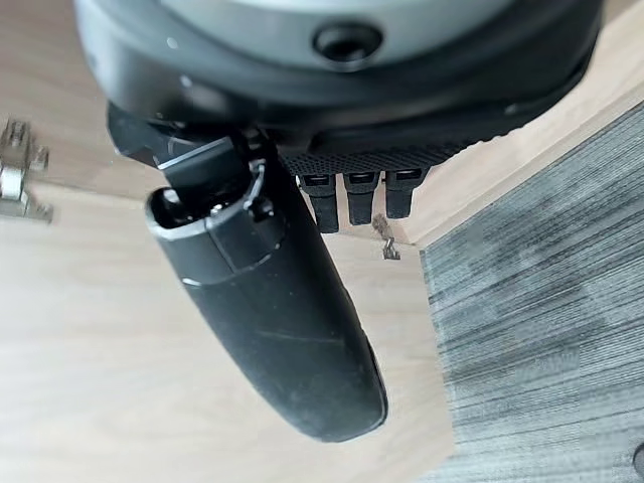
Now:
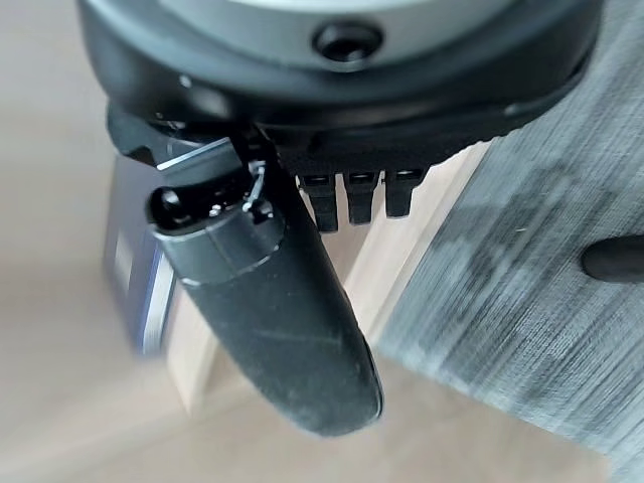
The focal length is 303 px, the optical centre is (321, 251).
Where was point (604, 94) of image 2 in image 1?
out of view
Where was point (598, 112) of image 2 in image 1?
out of view
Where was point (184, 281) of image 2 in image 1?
on the gripper
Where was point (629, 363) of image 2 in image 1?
out of view
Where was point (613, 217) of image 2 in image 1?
out of view
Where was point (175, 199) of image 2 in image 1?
on the gripper
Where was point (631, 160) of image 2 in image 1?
out of view
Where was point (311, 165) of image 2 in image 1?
on the gripper
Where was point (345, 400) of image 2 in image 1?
on the gripper
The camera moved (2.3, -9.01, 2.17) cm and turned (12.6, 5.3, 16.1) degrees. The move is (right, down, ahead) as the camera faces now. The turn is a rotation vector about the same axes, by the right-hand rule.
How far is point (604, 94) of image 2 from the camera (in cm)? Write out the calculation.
Same point in image 1: out of view, so can't triangulate
Depth ~ 47.1 cm
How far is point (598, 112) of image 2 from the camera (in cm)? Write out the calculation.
Same point in image 1: out of view, so can't triangulate
Depth ~ 47.7 cm
